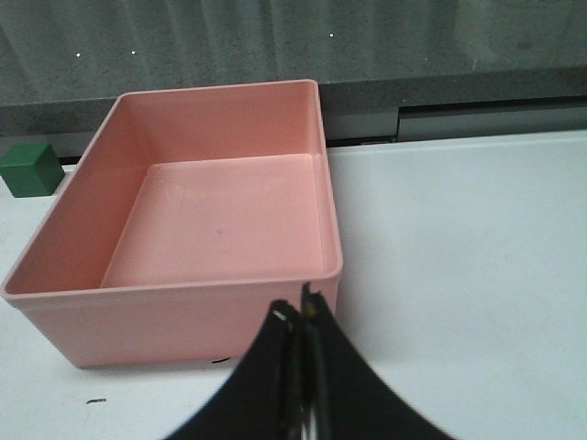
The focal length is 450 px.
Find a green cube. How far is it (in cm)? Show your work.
Pixel: (31, 170)
Edge pixels: (30, 143), (33, 196)
Span in the image = sqrt((33 - 30)^2 + (196 - 143)^2) = 53 px
Actual span ≈ 6.5 cm
Distance = focal length * actual span / span in the image = 450 * 6.5 / 53 = 55.2 cm
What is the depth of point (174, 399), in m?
0.350
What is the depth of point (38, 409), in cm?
35.1
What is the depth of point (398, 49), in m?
0.612
